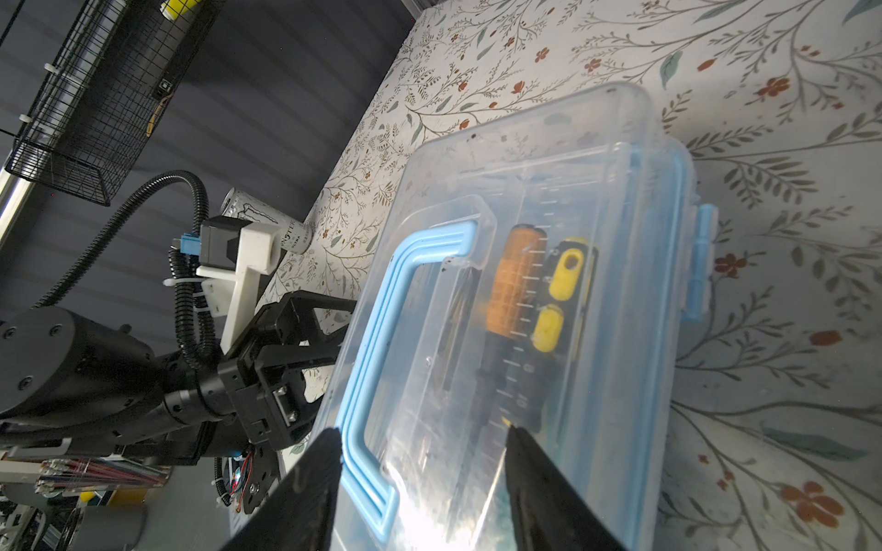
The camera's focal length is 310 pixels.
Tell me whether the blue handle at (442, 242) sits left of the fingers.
no
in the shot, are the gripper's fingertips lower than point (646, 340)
yes
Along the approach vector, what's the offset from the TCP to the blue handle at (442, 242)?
9 centimetres
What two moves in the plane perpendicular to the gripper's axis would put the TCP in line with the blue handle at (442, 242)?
1 centimetre right / 3 centimetres up
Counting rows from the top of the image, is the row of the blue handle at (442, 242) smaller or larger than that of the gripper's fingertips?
smaller
